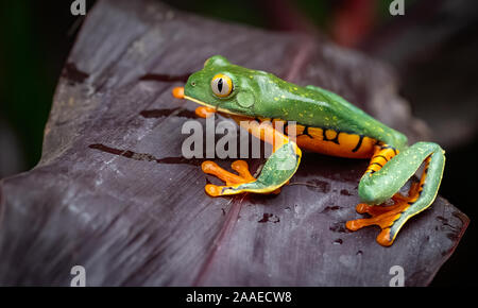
The z-distance from the camera to the tree frog is twenty centimetres.
The z-distance from the camera to pixel <126, 103> is twenty-one centimetres.
The z-distance from the camera to pixel <459, 63> is twenty-seven centimetres.
The z-distance from the camera to pixel <19, 245> is sixteen centimetres.
The z-distance from the camera to pixel <320, 107> is twenty centimetres.
